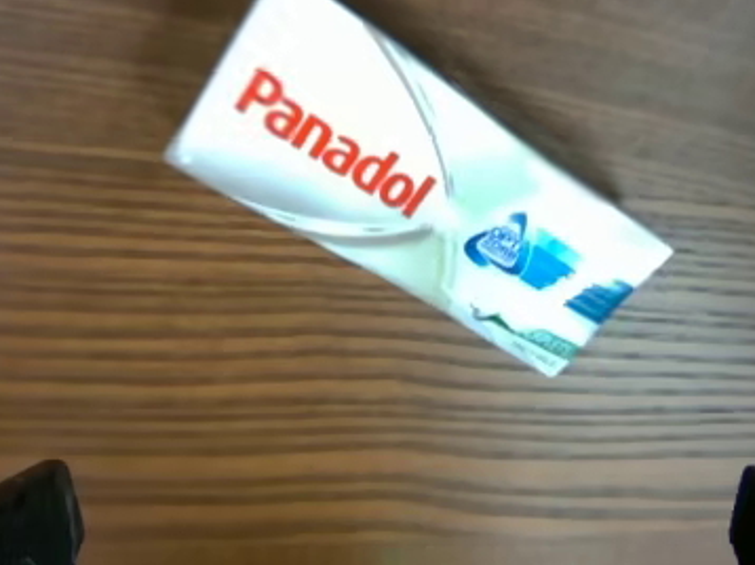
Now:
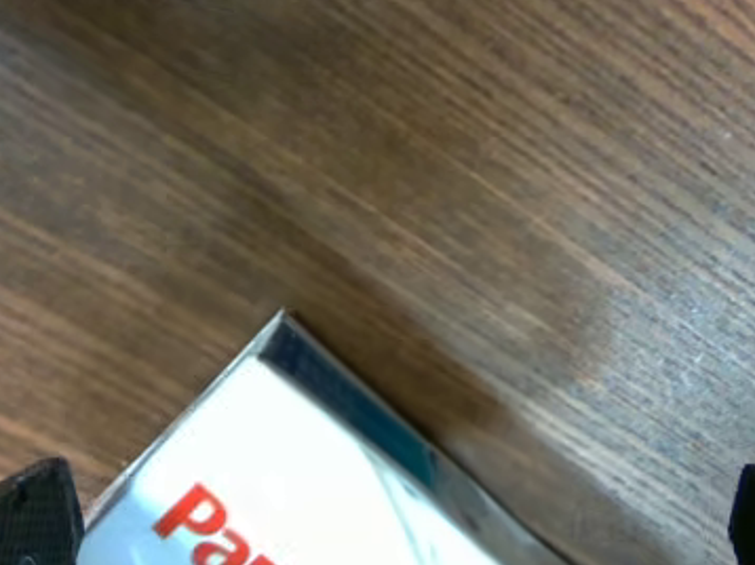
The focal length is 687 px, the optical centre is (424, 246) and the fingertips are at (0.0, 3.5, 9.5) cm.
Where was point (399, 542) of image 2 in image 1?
[400, 91]
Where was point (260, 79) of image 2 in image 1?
out of view
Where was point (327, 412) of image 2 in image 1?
[341, 4]
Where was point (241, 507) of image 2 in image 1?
[289, 81]
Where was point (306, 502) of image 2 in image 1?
[327, 69]
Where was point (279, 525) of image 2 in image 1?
[317, 90]
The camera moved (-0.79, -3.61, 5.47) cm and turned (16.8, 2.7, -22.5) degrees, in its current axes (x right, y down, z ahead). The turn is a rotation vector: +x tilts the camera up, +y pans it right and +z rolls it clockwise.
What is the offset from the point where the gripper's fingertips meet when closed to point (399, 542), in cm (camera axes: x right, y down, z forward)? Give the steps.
In image 1: (400, 91)
Lens distortion: small
Corrected for the turn = (400, 91) rotated by (-16.8, -2.7, 22.5) degrees = (390, 286)
Parallax in y = 286 − 542 = -256 px
Pixels from centre = 286 − 246 = 40 px
Depth = (focal length × move down − pixels from centre × move ahead) ÷ parallax = (687 × (-3.61) − 40 × 5.47) ÷ (-256) = (-2480.07 − 218.8) ÷ (-256) = -2698.87 ÷ (-256) = 10.5 cm
Right of the camera = (x − centre x) × depth ÷ focal length = (399 − 424) × 10.5 ÷ 687 = -0.4 cm
Down from the camera = (y − centre y) × depth ÷ focal length = (542 − 246) × 10.5 ÷ 687 = 4.5 cm
Offset = (right, down, depth) − fingertips = (-0.4, 4.5, 10.5) − (0.0, 3.5, 9.5) = (-0.4, 1.0, 1.0) cm
Between the fingers? maybe
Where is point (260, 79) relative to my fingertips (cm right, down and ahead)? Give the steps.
In image 1: out of view, so can't triangulate
Depth ≈ 10.8 cm
Right of the camera = (x − centre x) × depth ÷ focal length = (260 − 424) × 10.8 ÷ 687 = -2.6 cm
Down from the camera = (y − centre y) × depth ÷ focal length = (79 − 246) × 10.8 ÷ 687 = -2.6 cm
Offset = (right, down, depth) − fingertips = (-2.6, -2.6, 10.8) − (0.0, 3.5, 9.5) = (-2.6, -6.1, 1.3) cm
Between the fingers? no
